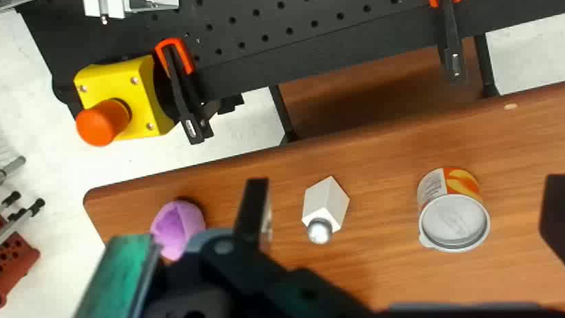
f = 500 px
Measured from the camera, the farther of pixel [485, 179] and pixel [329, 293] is pixel [485, 179].
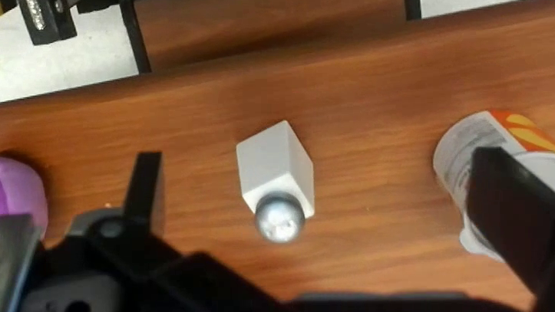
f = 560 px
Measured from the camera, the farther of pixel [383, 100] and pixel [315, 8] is pixel [315, 8].
